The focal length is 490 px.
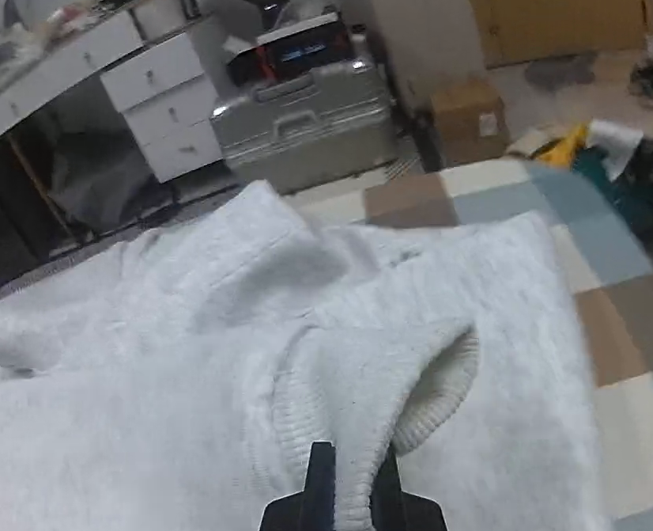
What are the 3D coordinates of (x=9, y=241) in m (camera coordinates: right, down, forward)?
(-1.288, -0.136, 1.687)

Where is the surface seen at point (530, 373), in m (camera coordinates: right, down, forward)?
(0.076, 0.039, 0.169)

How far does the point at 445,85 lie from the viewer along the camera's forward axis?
51.54 inches

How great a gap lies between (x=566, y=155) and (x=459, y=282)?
1.533 ft

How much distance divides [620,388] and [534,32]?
1854mm

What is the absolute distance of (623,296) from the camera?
21.5cm

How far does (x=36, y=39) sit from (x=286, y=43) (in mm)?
935

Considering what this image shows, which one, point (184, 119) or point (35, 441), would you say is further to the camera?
point (184, 119)

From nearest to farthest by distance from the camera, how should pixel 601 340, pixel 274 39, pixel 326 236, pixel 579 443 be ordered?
pixel 579 443 < pixel 601 340 < pixel 326 236 < pixel 274 39

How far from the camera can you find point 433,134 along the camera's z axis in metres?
1.311

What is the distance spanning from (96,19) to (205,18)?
1.159ft

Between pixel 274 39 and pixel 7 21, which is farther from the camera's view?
pixel 7 21

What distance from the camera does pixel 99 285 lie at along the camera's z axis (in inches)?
13.02

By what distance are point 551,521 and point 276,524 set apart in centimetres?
8.8

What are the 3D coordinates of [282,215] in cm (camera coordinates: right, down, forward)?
(-2.5, -2.8, 27.4)

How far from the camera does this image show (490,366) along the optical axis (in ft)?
0.583

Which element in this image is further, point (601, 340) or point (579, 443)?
point (601, 340)

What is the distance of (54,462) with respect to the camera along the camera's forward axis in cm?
21.0

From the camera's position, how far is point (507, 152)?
115.6cm

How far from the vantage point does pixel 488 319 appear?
0.198 metres

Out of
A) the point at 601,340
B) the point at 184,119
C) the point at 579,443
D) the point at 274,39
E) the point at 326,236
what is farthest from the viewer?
the point at 184,119

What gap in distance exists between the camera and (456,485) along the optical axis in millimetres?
140

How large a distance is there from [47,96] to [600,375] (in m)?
1.692
